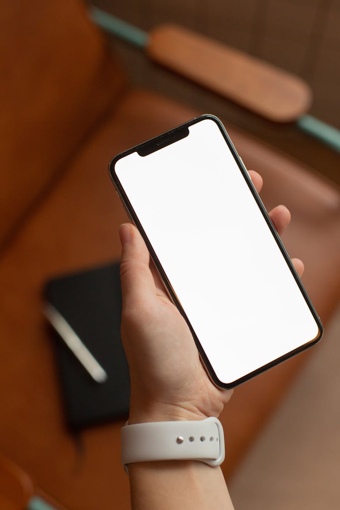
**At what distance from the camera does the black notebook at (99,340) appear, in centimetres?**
It's roughly 97.0 centimetres from the lens.

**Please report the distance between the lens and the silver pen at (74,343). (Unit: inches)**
Roughly 38.0 inches from the viewpoint.

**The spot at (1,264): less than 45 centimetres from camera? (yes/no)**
No.

